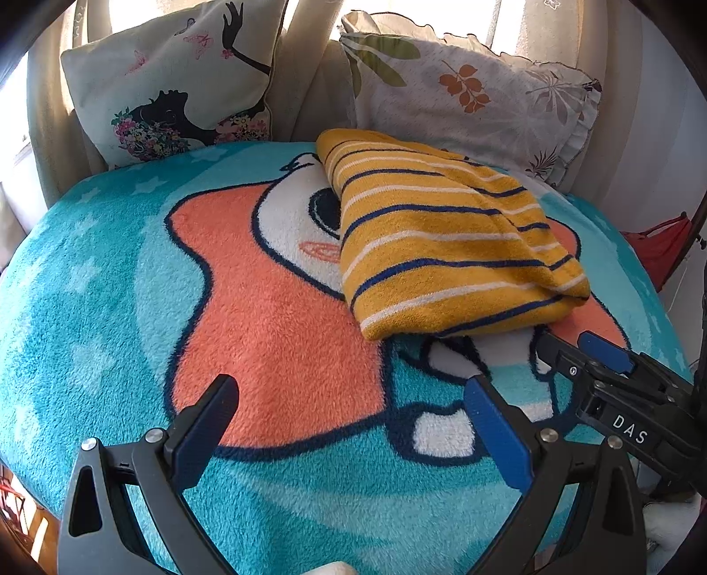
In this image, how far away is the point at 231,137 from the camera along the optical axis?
0.332 metres

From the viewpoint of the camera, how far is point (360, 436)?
13.0 cm

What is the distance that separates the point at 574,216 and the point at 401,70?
0.346 m

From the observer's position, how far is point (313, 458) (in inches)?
4.66

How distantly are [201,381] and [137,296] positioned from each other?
4.01 inches

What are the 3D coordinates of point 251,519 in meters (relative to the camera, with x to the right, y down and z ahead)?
(-0.048, 0.106, 0.091)

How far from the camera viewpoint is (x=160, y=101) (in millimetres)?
221

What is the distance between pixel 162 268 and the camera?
0.615 feet

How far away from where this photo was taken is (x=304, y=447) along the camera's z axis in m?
0.122

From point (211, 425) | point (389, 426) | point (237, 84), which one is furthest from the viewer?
point (237, 84)

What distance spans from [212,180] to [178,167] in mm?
95

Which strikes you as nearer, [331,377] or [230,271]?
[331,377]

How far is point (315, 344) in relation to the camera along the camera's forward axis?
162 mm

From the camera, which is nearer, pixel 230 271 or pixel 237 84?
pixel 230 271

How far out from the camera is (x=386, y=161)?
192mm

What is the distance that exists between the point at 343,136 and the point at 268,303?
23.6 centimetres

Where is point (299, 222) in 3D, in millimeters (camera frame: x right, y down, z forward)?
(-46, -67, 233)
